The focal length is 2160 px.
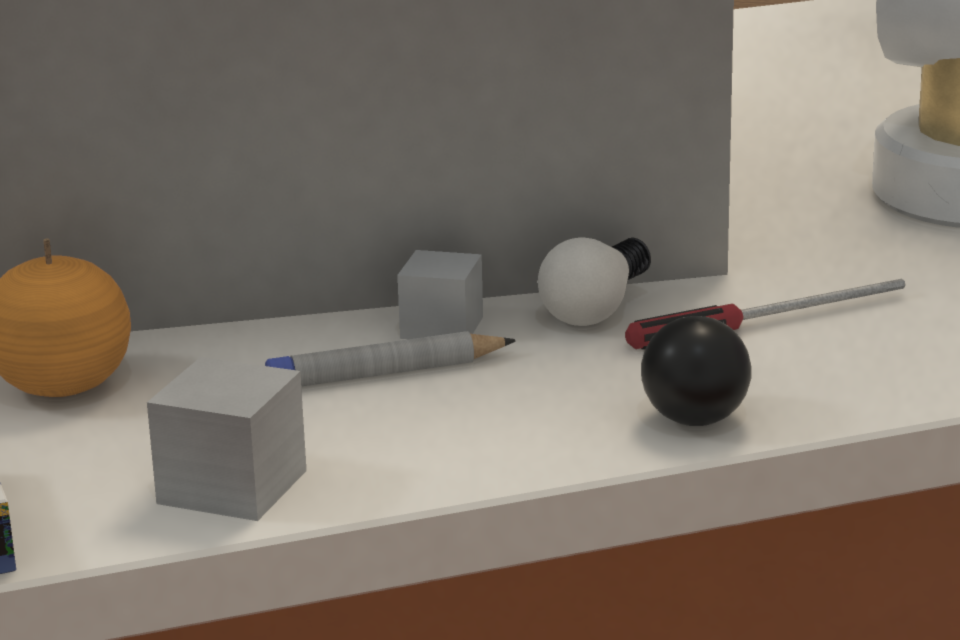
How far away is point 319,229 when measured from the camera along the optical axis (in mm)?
940

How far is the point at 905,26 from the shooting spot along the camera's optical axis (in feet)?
3.347

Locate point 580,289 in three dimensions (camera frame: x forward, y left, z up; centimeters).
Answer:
(91.3, -4.2, 1.3)

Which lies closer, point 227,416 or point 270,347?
point 227,416

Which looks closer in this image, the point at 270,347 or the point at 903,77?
the point at 270,347

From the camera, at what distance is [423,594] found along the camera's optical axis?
7.818 feet

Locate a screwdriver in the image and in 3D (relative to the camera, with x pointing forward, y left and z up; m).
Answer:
(736,315), at (0.920, -0.109, 0.002)

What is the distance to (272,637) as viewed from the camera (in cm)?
230.9

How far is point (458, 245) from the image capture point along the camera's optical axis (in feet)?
3.134

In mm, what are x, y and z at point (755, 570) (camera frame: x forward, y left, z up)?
(2413, -307, -280)

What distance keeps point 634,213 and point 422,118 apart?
0.353ft

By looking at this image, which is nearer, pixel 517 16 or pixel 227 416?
pixel 227 416

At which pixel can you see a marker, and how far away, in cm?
(389, 357), 88.7 cm

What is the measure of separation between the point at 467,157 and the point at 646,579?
151.6cm

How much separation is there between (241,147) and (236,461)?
19.1 cm

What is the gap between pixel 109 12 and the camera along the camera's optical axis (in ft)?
2.908

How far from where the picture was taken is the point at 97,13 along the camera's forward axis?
886 mm

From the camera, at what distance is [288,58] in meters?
0.908

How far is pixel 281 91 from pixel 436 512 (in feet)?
0.721
